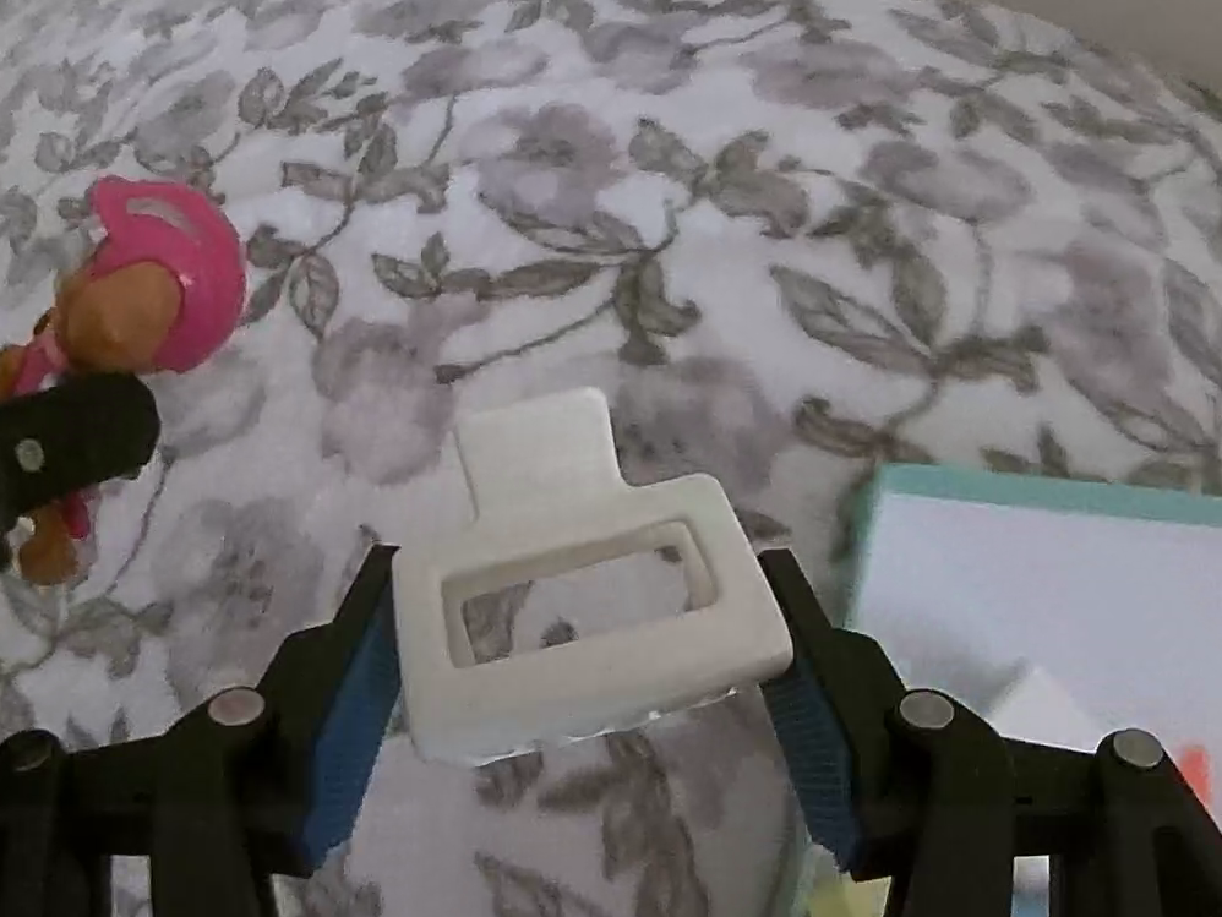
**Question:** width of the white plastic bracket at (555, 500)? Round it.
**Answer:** 2 in.

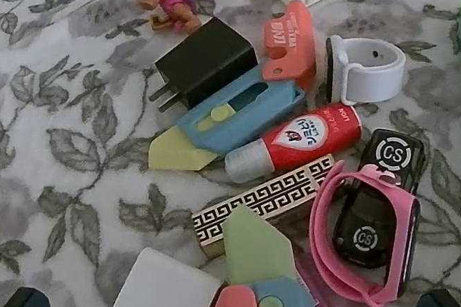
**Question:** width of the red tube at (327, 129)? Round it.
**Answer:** 1 in.

